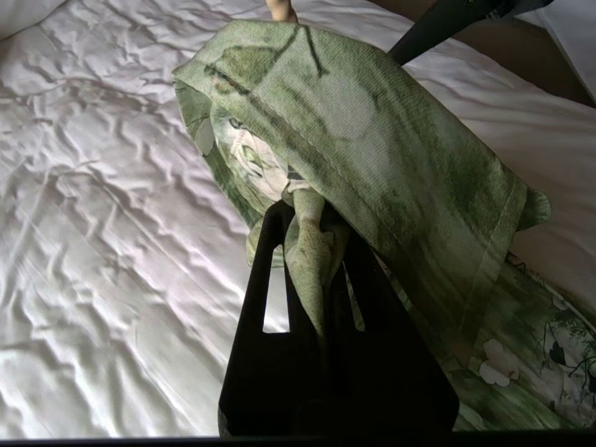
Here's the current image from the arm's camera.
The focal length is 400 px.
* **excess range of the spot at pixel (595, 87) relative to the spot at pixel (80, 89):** 0.365 metres.
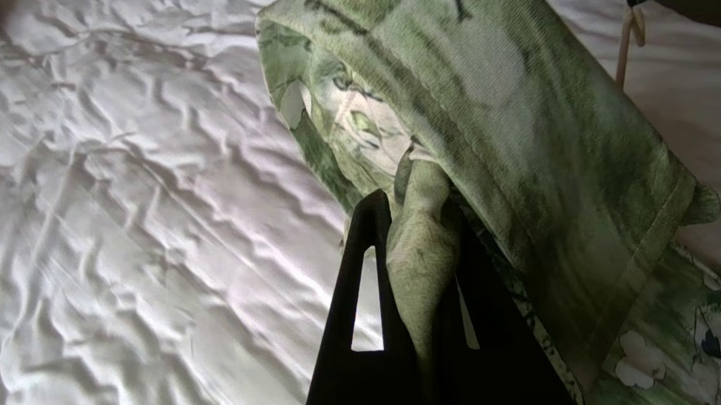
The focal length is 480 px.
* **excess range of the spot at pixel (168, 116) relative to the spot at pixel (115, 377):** 0.143 metres.
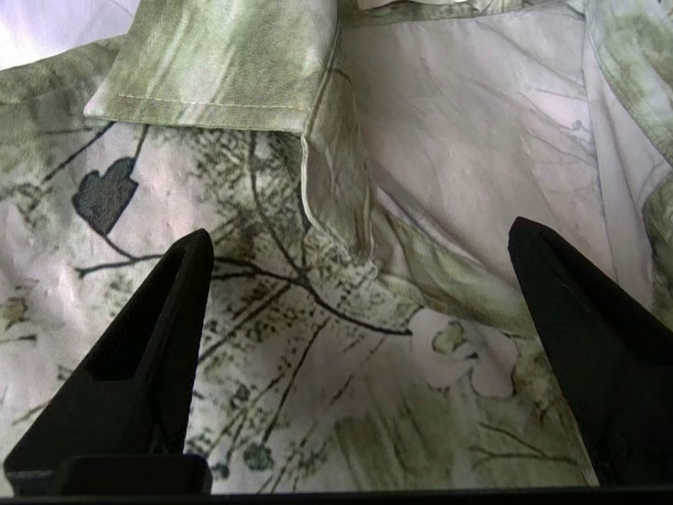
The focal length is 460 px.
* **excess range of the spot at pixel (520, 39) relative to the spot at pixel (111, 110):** 0.091 metres.
